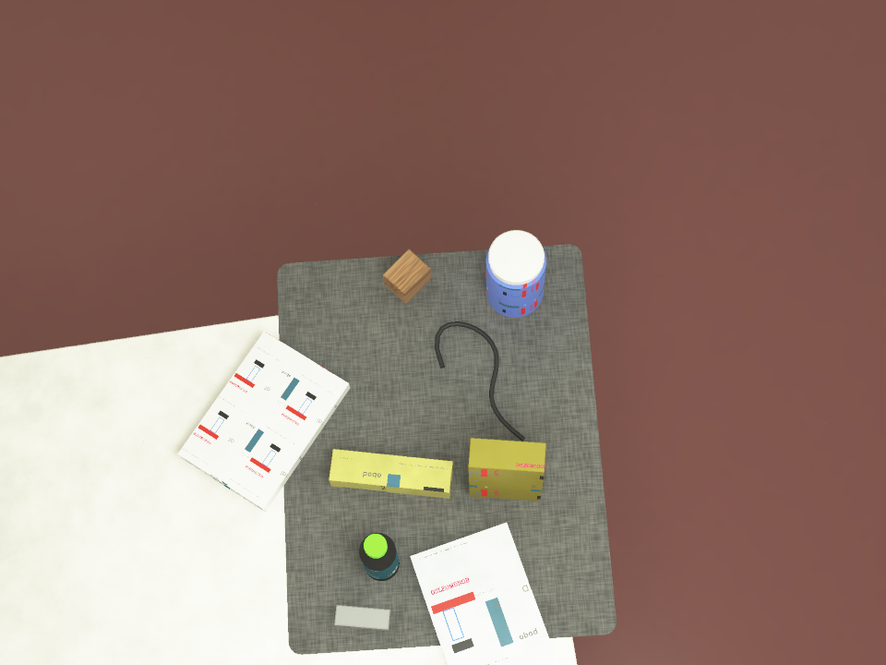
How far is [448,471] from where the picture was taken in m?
2.21

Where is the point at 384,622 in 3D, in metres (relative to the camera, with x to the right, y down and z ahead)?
(-0.079, 0.391, 2.171)

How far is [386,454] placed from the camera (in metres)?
2.22

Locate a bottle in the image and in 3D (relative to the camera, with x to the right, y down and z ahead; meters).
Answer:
[379, 556], at (-0.082, 0.290, 2.085)

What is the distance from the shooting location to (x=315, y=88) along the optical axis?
3.41m

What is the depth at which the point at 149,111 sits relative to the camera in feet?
11.17

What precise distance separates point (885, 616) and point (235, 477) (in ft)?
4.66

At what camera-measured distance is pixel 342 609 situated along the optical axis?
2178 millimetres

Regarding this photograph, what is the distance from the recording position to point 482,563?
2.19 m

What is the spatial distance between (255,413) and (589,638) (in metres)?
1.05

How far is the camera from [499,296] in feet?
7.37

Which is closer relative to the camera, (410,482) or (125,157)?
(410,482)

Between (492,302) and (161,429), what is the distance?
504mm

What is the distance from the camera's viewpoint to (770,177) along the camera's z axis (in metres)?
3.32

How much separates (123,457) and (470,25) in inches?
60.32

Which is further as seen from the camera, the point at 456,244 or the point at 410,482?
the point at 456,244

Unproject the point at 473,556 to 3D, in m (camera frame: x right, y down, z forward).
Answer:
(0.042, 0.306, 2.197)
